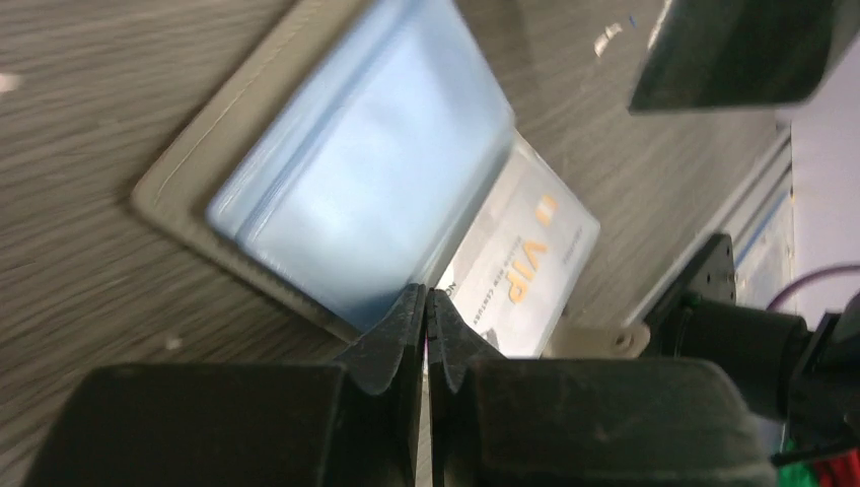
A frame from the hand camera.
If the jaws kept going straight ahead, would they pass within 2 centimetres of the white VIP card?
Answer:
no
Report the distance the white VIP card lies ahead of the fingertips along the gripper's heading.
Answer:
2.5 centimetres
